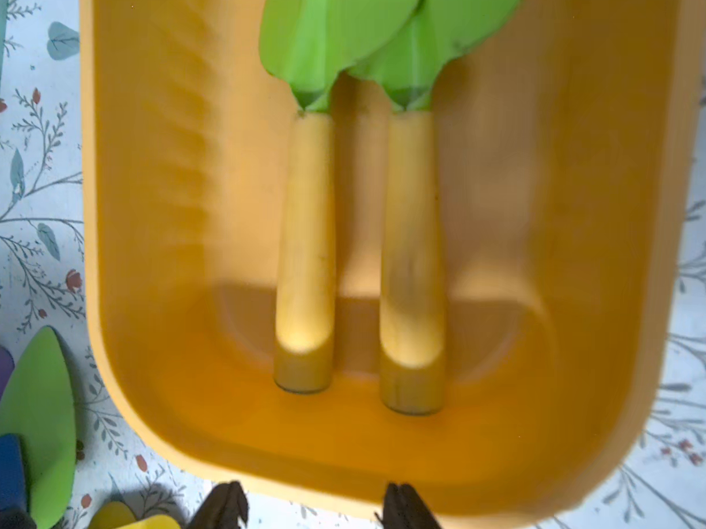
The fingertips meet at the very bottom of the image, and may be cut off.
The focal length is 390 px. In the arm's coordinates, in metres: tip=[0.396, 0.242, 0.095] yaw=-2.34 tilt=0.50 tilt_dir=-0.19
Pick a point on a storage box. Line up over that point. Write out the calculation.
Storage box: pixel (151, 184)
Where the gripper would land: (354, 431)
Gap right in the picture ≈ -0.083 m
Gap up in the picture ≈ 0.084 m
Picture right, in the arm's axes = (cos(yaw), sin(yaw)) = (cos(-2.34), sin(-2.34)) = (-0.696, -0.718)
Picture up, in the arm's axes = (-sin(yaw), cos(yaw)) = (0.718, -0.696)
Move = gap right × picture right + gap up × picture up = -0.083 × (-0.696, -0.718) + 0.084 × (0.718, -0.696) = (0.118, 0.001) m
New position = tip + move = (0.396, 0.242) + (0.118, 0.001) = (0.514, 0.243) m
Length of the move = √(0.118² + 0.001²) = 0.118 m
Lined up to begin with (within 0.02 m)? 0.118 ≥ 0.02, so no
